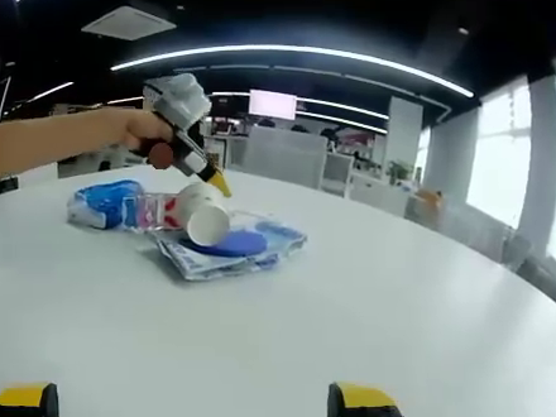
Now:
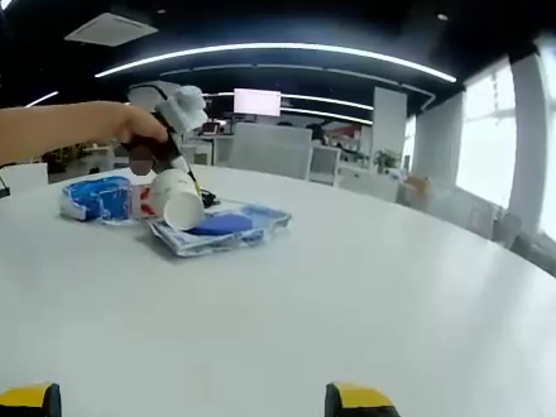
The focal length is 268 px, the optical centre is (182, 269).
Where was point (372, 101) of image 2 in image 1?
[387, 111]
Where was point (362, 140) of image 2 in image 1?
[374, 149]
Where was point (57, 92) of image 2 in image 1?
[71, 83]
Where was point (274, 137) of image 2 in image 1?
[289, 141]
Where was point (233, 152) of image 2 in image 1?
[246, 154]
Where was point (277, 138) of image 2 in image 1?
[292, 143]
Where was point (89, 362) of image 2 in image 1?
[88, 401]
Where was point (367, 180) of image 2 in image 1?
[378, 190]
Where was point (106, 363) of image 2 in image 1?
[106, 404]
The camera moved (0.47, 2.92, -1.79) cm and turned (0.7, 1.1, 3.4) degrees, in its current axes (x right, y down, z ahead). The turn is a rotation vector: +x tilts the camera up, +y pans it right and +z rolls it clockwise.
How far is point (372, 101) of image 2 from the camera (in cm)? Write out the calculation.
Match in image 1: (387, 111)
Lens distortion: too large to triangulate
Depth by eye ≈ 361.2 cm
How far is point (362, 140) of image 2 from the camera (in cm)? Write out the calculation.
Match in image 1: (374, 149)
Lens distortion: too large to triangulate
Depth by eye ≈ 415.9 cm
